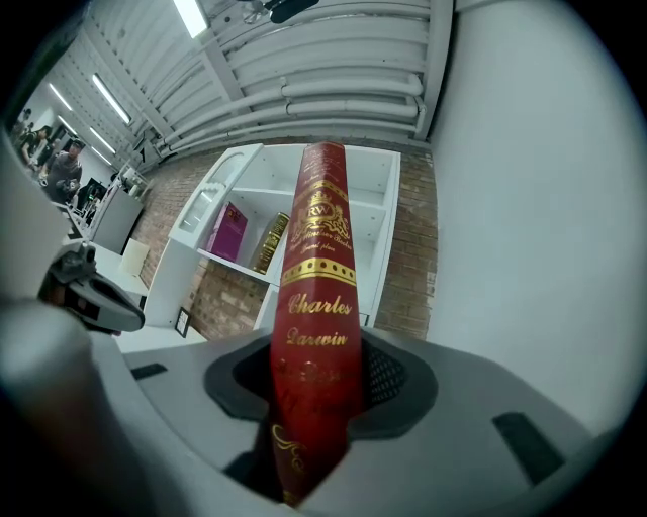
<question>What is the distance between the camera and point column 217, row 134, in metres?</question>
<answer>Around 1.30 metres.</answer>
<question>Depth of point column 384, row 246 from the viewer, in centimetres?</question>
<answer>About 41 centimetres from the camera.</answer>
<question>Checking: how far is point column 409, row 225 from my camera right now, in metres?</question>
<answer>0.75 metres from the camera.</answer>
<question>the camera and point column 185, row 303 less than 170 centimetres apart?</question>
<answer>Yes</answer>
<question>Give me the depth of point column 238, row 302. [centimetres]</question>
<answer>That's 74 centimetres.</answer>
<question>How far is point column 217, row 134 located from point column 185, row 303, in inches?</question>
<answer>Around 72 inches.</answer>
